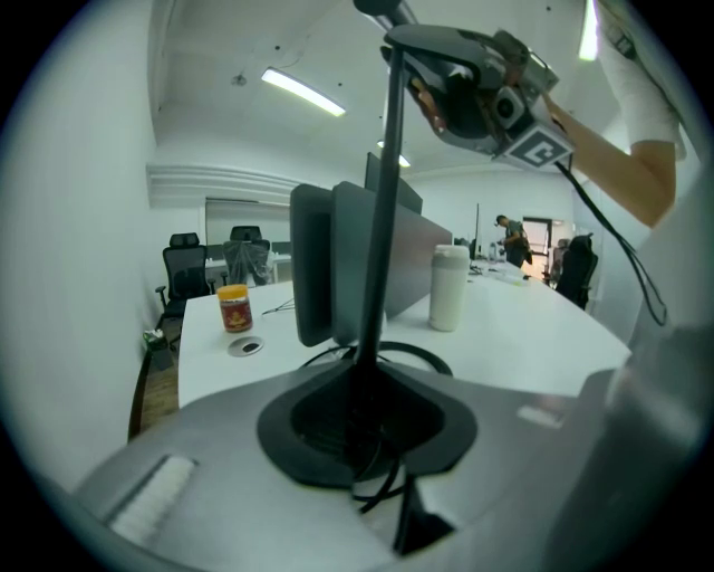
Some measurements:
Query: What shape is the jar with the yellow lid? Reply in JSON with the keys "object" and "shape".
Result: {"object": "jar with yellow lid", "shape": "cylindrical"}
Query: From the camera, how far is the point near <386, 201>?
Result: 95 millimetres
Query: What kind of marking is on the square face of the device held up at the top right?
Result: It has a black-and-white square marker pattern, like a fiducial tag.
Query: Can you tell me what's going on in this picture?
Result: It's a fisheye view of a bright white office with desks, monitors and black chairs, where someone's arm holds up a device at the upper right and a person in a cap stands in the background.
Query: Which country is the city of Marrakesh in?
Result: Morocco
